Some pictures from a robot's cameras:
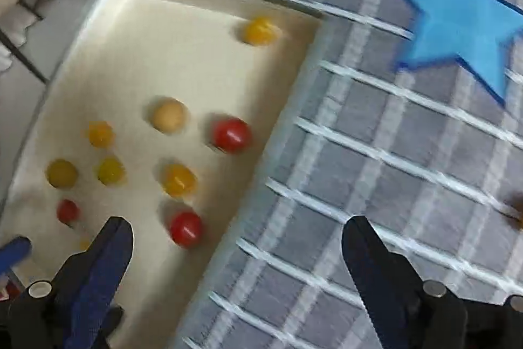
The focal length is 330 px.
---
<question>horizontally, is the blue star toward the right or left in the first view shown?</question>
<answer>right</answer>
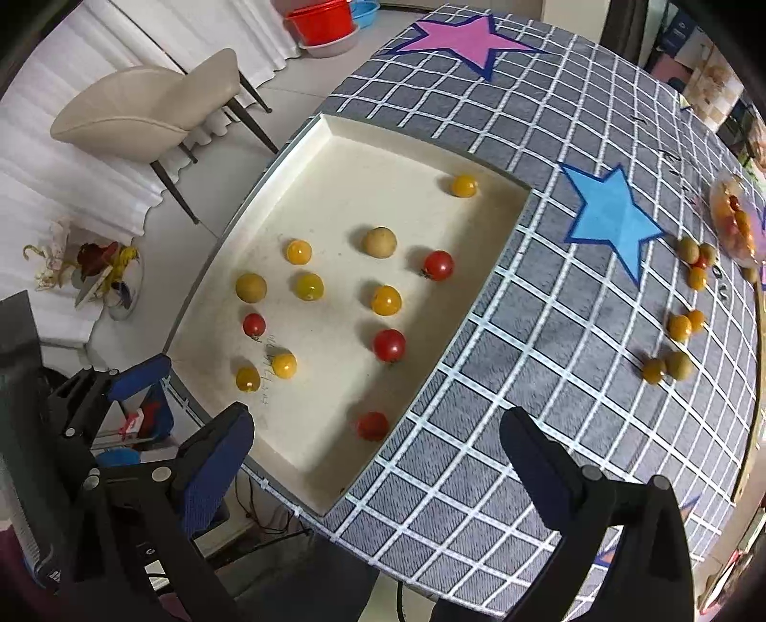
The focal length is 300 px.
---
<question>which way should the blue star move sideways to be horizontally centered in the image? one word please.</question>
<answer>left</answer>
